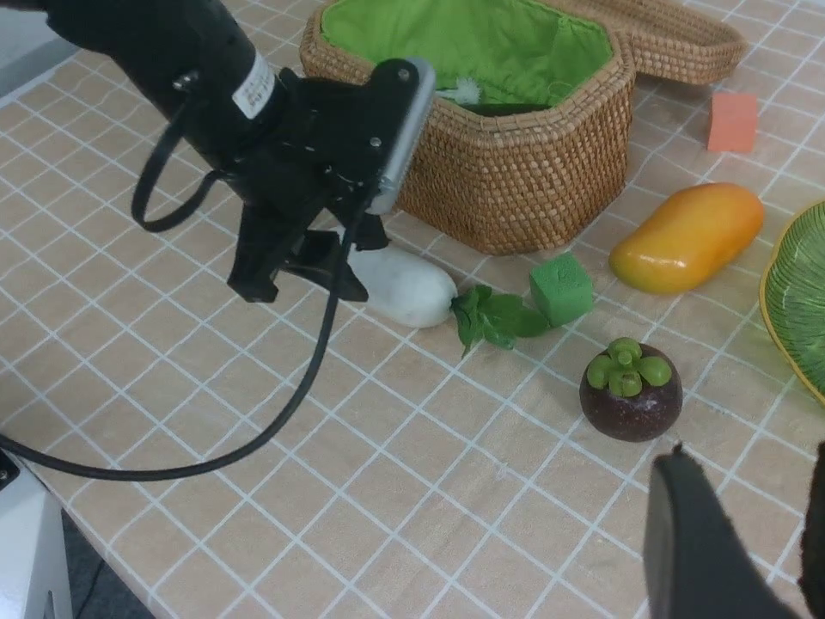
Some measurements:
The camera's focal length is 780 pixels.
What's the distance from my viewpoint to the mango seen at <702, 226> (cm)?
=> About 56.1 centimetres.
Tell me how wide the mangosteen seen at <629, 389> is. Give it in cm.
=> About 6.3 centimetres.
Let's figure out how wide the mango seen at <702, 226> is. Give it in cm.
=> About 6.4 centimetres.
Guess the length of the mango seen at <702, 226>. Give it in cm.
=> About 11.0 centimetres.
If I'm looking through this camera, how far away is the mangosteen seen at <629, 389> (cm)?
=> About 47.3 centimetres.
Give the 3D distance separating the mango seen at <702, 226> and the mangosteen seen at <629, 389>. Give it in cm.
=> About 15.8 centimetres.
